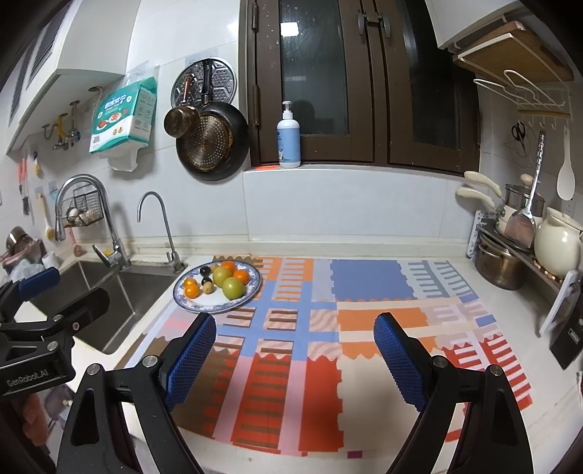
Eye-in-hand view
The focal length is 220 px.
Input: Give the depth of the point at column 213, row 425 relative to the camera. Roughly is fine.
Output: 22 centimeters.
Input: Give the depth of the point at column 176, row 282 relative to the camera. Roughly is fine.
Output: 54 centimeters.
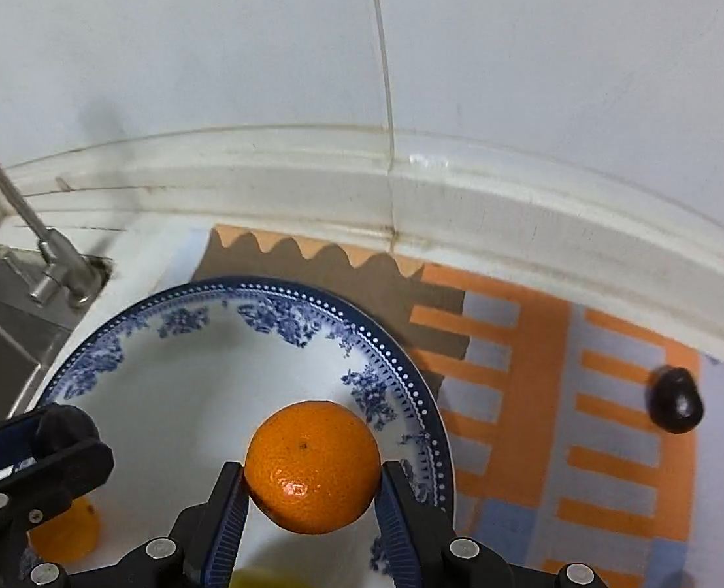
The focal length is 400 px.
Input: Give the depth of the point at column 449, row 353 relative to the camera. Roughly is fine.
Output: 18 centimeters.
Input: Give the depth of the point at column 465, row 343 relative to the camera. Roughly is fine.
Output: 18 centimeters.
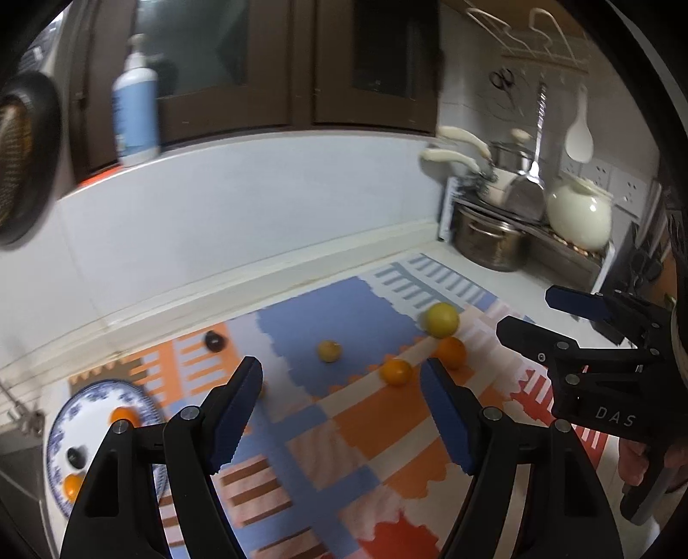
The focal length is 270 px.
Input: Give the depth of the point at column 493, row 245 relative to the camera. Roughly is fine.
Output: 48 centimeters.
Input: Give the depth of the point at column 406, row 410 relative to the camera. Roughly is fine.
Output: 26 centimeters.
